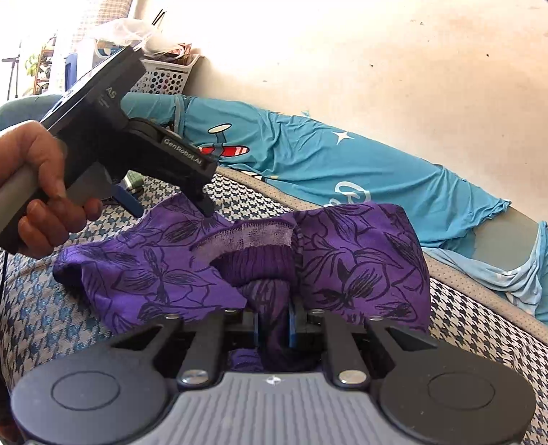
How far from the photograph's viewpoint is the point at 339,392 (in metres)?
0.050

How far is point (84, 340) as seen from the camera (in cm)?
16.8

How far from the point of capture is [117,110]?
16.2cm

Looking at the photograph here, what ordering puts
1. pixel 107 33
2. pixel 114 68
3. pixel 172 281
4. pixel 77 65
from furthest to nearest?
pixel 77 65
pixel 107 33
pixel 172 281
pixel 114 68

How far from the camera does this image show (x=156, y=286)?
0.810ft

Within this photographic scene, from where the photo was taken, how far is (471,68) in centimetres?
38.7

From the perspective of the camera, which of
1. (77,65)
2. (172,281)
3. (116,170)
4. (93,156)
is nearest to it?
(93,156)

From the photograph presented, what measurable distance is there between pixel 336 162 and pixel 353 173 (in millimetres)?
42

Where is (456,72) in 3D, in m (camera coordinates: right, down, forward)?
(0.391, -0.328, 0.411)

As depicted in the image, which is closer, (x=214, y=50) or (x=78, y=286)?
(x=78, y=286)

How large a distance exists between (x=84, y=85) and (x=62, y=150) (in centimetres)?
4.8

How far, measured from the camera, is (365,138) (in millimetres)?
517

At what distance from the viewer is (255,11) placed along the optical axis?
0.655 metres

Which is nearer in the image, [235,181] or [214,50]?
[235,181]

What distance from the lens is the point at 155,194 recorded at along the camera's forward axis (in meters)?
0.458

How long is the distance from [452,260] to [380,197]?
0.179m

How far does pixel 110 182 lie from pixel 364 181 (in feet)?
1.423

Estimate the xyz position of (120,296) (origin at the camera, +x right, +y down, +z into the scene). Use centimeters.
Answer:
(-13.4, 6.3, 19.9)

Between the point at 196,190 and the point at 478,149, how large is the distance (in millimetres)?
545

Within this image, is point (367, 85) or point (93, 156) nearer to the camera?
point (93, 156)

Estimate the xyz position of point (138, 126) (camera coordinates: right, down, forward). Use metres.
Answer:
(-0.099, -0.072, 0.172)

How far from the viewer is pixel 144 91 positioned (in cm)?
71.6

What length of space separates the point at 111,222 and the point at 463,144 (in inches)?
26.07
